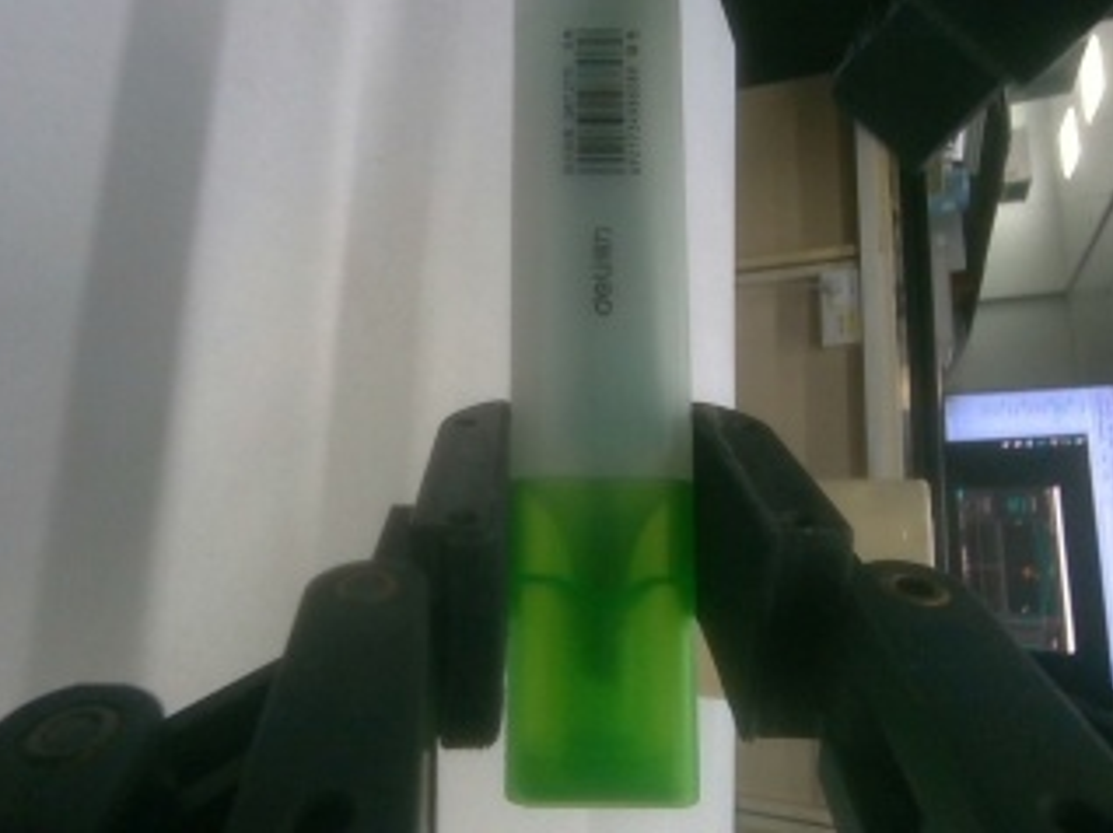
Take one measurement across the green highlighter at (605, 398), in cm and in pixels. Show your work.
True size ≈ 1.9 cm
Endpoints: (512, 398), (687, 398)
Apparent size = 687 - 512 = 175 px
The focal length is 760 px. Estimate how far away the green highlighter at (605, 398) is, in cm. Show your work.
Distance from the camera = focal length × true size / apparent size = 760 × 1.9 / 175 = 8.3 cm
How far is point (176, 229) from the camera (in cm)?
12.5
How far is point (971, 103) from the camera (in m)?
0.138
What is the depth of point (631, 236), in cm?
8.4
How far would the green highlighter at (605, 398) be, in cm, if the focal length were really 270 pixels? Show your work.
Distance from the camera = focal length × true size / apparent size = 270 × 1.9 / 175 = 2.9 cm
